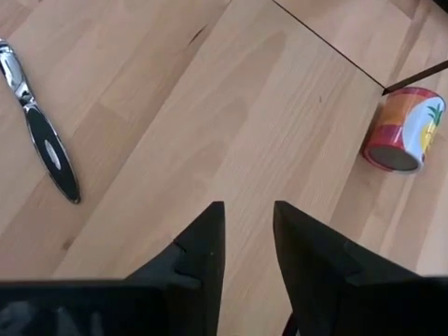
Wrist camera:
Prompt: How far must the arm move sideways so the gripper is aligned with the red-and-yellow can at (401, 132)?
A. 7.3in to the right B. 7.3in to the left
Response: A.

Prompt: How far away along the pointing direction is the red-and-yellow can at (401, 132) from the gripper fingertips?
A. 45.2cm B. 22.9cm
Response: B.

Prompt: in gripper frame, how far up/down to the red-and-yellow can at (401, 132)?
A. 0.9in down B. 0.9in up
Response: A.

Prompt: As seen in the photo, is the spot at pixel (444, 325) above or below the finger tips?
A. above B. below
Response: B.

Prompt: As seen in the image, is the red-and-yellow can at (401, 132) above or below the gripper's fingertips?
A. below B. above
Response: B.

